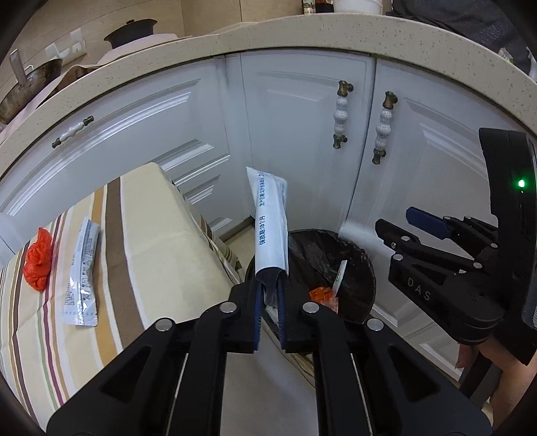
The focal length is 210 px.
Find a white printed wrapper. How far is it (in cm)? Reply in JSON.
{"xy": [269, 189], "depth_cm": 15.2}
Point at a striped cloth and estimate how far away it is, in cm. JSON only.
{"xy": [157, 265], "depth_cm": 17.3}
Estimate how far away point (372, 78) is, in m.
0.23
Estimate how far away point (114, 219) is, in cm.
22.3
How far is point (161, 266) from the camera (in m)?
0.17
